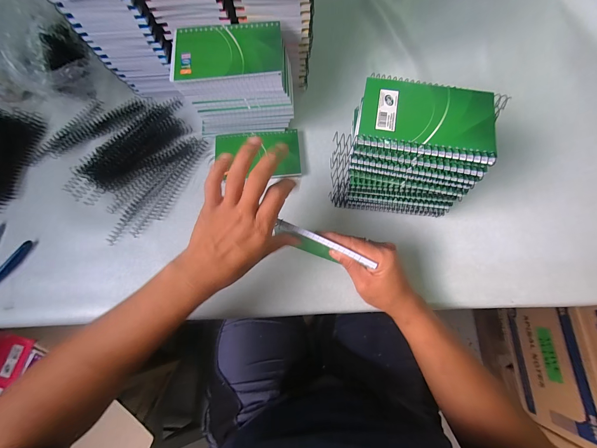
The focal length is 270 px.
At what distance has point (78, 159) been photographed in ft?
1.360

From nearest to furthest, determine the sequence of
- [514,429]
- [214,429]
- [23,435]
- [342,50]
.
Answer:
[23,435] → [514,429] → [214,429] → [342,50]

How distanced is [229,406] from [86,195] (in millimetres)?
382

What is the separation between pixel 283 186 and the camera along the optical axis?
26.1cm

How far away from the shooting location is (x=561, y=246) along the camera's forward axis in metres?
0.364

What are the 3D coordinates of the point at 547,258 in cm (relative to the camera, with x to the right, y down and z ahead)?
(33.4, 4.6, 36.1)

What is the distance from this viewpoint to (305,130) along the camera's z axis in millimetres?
438

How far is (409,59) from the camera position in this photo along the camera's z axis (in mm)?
475

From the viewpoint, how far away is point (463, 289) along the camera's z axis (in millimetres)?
356

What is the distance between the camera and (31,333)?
479mm

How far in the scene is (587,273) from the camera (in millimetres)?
360

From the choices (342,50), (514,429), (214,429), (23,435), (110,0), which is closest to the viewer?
(23,435)

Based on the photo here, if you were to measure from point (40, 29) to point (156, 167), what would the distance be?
0.320m

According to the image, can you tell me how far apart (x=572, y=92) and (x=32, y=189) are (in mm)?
875

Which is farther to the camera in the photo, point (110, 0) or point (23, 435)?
point (110, 0)

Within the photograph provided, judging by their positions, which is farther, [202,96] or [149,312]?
[202,96]

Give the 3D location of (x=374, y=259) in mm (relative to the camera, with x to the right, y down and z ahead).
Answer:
(83, 39, 294)

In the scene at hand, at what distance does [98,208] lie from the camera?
394mm

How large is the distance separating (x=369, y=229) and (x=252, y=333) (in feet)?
0.937

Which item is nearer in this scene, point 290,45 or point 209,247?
point 209,247

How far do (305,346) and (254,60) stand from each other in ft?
1.474

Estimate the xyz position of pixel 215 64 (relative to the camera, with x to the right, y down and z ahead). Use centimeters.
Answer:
(-9.9, -19.1, 32.3)

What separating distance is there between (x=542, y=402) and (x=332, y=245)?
3.025 feet
